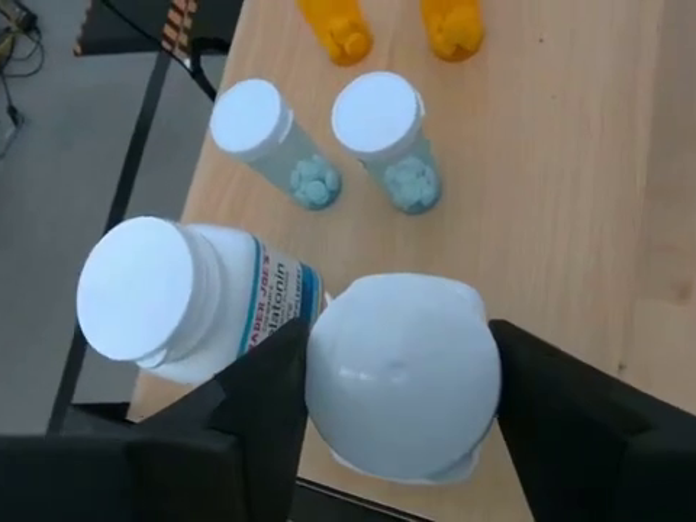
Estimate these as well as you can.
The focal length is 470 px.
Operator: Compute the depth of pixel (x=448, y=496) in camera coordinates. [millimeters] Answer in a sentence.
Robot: The depth of pixel (x=448, y=496) is 159 millimeters.
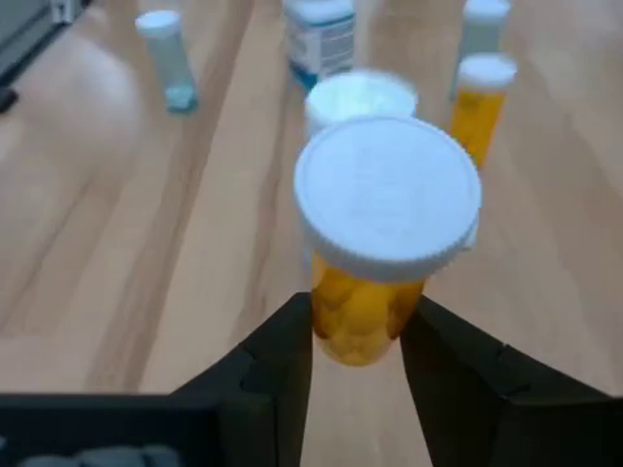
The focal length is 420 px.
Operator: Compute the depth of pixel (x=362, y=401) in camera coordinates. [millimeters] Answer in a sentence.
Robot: The depth of pixel (x=362, y=401) is 161 millimeters.
